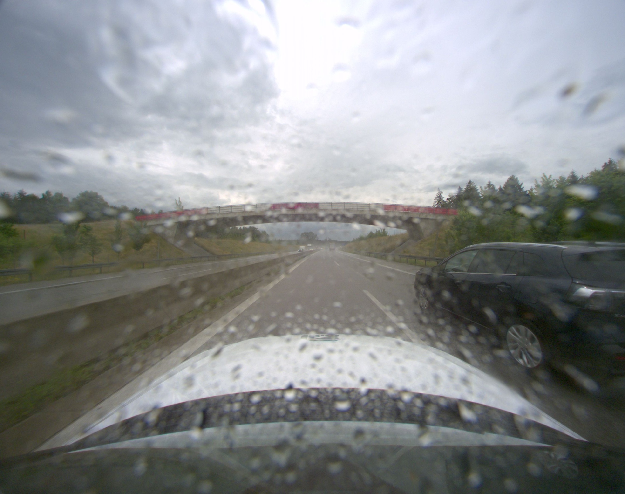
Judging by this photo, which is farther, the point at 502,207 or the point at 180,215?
the point at 180,215

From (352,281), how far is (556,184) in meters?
11.8

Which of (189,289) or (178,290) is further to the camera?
(189,289)

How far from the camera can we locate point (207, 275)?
264 inches

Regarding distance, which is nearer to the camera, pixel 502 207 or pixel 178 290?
pixel 178 290

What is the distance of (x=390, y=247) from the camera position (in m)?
45.0

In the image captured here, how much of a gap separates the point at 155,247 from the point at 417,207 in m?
38.2

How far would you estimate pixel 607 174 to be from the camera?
9.95 m

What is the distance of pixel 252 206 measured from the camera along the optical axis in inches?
1457

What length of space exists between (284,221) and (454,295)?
36926 millimetres

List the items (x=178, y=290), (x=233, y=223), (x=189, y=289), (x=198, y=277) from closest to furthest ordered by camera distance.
1. (x=178, y=290)
2. (x=189, y=289)
3. (x=198, y=277)
4. (x=233, y=223)

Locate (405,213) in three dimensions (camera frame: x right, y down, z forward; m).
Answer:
(13.71, -4.89, 36.03)

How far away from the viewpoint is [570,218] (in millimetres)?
11087

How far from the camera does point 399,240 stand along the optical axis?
45370 millimetres

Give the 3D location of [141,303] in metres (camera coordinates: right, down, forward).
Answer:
(-3.23, 1.04, 4.32)

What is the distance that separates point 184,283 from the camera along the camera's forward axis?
5.72 m

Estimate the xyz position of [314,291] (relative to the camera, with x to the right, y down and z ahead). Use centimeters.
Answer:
(-8, 156, 806)

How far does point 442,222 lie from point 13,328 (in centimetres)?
4086

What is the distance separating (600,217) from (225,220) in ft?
131

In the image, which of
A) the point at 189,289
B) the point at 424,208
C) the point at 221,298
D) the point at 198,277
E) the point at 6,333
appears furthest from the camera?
the point at 424,208

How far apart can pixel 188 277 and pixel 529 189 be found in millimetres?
16949

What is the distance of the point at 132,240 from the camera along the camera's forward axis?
30.5 metres

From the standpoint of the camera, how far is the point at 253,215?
36805mm
